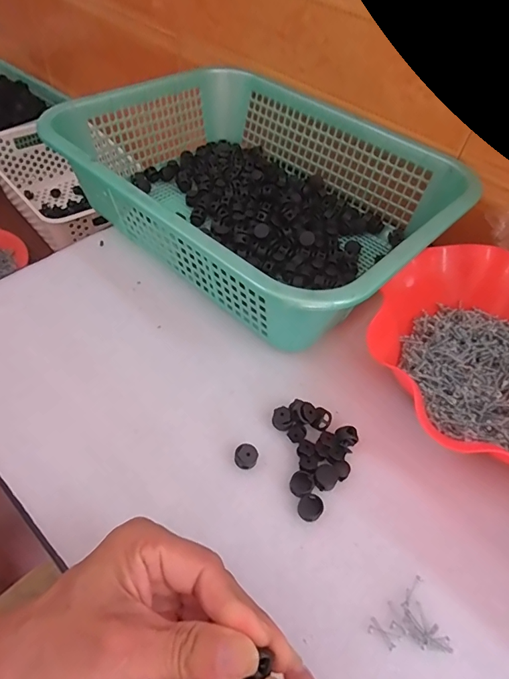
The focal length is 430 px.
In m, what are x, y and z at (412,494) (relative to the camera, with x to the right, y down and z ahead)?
(0.119, 0.117, 0.322)

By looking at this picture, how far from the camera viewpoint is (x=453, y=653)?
25.6cm

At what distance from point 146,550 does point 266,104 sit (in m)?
0.551

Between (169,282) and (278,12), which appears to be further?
(278,12)

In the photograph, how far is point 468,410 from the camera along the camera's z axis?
342 mm

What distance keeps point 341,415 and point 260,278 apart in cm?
14.1

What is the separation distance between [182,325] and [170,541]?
227 millimetres

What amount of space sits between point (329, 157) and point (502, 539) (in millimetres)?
440

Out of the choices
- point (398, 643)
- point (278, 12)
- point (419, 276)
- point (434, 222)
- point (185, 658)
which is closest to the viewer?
point (185, 658)

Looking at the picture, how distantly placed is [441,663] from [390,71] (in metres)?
0.519

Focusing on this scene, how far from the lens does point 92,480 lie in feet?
1.018

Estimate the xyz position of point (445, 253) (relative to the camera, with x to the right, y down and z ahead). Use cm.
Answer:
(18.2, -8.2, 40.9)

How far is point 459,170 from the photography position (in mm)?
438

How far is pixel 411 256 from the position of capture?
33.9cm

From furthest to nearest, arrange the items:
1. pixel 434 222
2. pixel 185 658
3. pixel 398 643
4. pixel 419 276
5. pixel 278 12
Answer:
pixel 278 12 > pixel 419 276 > pixel 434 222 > pixel 398 643 > pixel 185 658

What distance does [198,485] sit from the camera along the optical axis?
1.029ft

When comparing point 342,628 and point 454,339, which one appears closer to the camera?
point 342,628

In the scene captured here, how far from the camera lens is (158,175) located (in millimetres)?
544

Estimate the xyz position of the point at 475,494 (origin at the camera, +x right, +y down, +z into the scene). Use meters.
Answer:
(0.167, 0.117, 0.323)

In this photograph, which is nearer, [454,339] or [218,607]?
[218,607]

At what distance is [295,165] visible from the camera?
0.563 m

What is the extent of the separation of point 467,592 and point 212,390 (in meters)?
0.230

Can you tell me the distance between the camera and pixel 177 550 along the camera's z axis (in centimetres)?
21.2
